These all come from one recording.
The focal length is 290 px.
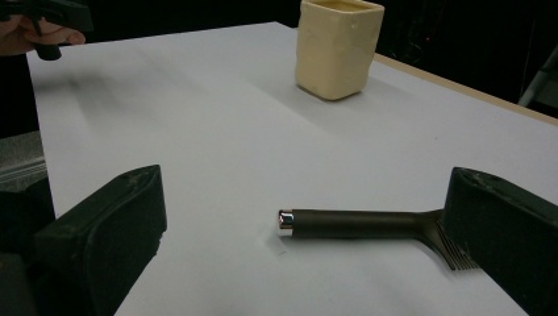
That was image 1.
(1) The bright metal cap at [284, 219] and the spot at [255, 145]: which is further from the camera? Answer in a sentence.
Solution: The spot at [255, 145] is deeper.
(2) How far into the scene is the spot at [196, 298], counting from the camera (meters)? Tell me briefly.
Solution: Roughly 0.169 m.
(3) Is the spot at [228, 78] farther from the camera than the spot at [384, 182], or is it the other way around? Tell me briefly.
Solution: The spot at [228, 78].
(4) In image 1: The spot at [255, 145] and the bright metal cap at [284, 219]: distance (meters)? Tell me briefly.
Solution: Looks like 0.117 m.
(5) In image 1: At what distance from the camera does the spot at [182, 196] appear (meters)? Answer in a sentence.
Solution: I'd say 0.232 m.
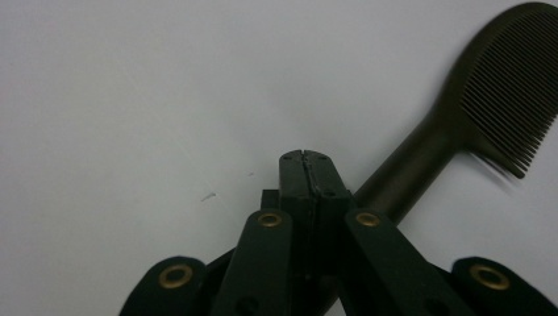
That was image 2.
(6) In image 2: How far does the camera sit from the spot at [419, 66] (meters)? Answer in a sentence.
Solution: The camera is 0.142 m from the spot at [419, 66].
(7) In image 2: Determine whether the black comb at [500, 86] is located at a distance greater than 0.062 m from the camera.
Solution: yes
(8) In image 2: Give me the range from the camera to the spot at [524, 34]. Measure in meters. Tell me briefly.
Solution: Roughly 0.147 m from the viewpoint.
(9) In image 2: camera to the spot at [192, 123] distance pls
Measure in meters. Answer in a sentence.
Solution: I'd estimate 0.127 m.
